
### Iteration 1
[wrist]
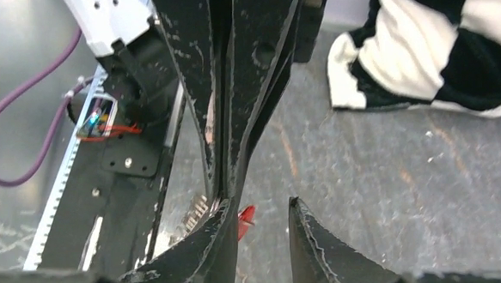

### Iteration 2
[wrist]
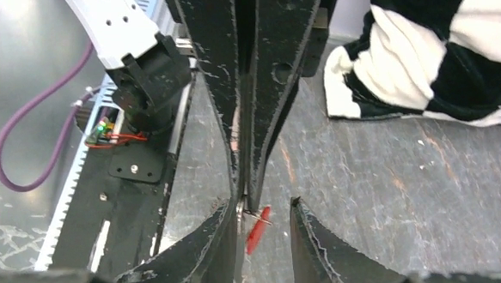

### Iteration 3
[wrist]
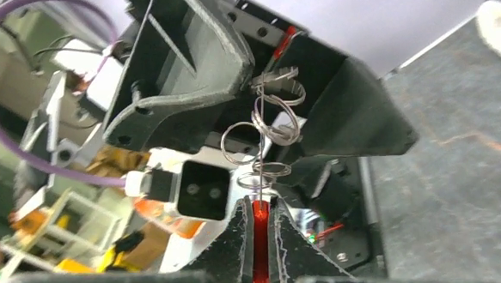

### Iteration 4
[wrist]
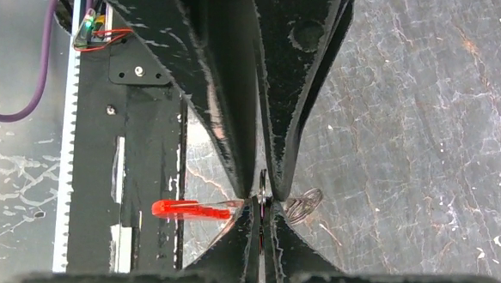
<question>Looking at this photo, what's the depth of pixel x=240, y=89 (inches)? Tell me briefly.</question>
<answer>Looks like 4.9 in.</answer>
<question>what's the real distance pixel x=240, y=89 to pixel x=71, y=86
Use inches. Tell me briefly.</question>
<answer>Best guess: 14.1 in.</answer>
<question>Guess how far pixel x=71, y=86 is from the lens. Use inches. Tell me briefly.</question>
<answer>It's 16.6 in away.</answer>
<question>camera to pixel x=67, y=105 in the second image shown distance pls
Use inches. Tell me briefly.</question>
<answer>21.4 in, roughly.</answer>
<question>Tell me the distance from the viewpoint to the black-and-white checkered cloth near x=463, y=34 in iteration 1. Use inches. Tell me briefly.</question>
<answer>Roughly 18.9 in.</answer>
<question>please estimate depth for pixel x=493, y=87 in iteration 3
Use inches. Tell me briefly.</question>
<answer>I'd say 17.4 in.</answer>
